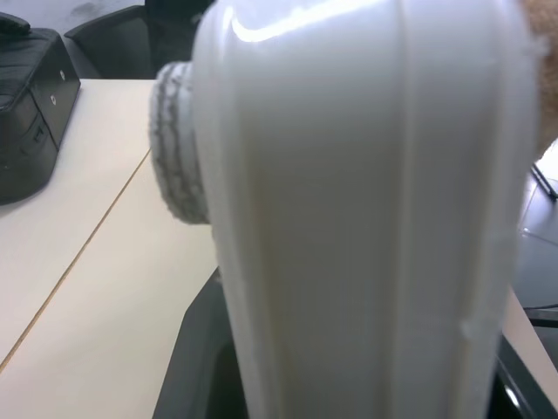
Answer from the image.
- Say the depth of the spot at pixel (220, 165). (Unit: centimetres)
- Roughly 5.5 centimetres.
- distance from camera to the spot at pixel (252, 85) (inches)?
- The spot at pixel (252, 85) sits about 2.0 inches away.
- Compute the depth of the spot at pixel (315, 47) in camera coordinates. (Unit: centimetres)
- I'd say 5.2 centimetres.
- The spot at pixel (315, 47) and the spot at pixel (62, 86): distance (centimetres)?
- Close to 51.6 centimetres.
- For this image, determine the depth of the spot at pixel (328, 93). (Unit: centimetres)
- I'd say 5.2 centimetres.
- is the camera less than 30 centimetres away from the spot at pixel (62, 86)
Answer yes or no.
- no
